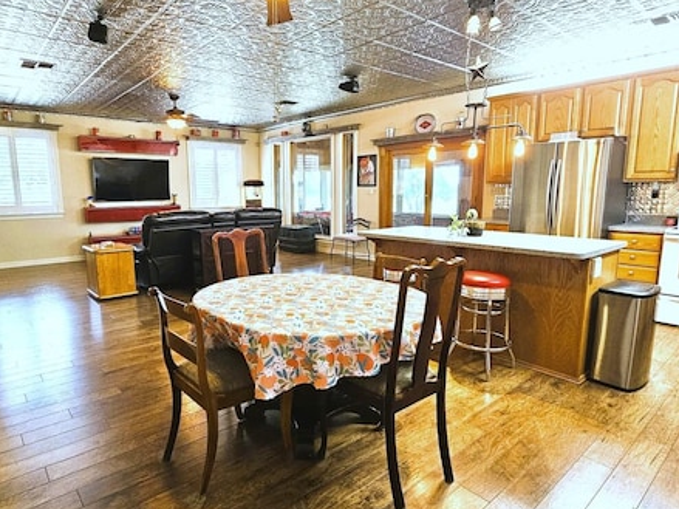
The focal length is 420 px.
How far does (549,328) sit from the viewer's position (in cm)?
306

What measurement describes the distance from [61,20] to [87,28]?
0.22 m

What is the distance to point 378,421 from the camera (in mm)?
2349

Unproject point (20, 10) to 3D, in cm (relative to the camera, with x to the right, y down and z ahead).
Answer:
(-240, -183, 293)

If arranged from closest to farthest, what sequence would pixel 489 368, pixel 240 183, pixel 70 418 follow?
pixel 70 418 < pixel 489 368 < pixel 240 183

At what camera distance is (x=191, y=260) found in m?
5.13

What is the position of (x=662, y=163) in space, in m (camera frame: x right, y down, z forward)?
(3.03, -0.87, 4.21)

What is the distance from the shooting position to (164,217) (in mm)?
4803

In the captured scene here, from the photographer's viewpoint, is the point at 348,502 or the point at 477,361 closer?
the point at 348,502

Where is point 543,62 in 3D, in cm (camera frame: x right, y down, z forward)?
(221, -211, 476)

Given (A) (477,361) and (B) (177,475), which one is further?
(A) (477,361)

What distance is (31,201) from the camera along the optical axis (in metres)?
6.62

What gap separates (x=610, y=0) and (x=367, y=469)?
362 cm

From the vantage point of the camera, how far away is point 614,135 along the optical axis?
4.40 m

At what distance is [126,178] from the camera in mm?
7507

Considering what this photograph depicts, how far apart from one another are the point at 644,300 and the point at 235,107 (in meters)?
6.16

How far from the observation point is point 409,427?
2365mm

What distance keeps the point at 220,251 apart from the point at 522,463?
2.07 m

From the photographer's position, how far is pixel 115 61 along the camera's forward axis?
4.26 m

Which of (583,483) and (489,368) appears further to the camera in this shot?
(489,368)

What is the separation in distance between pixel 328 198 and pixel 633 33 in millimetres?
5153

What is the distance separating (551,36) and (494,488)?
384 centimetres

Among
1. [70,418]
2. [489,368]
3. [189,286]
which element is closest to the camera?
[70,418]
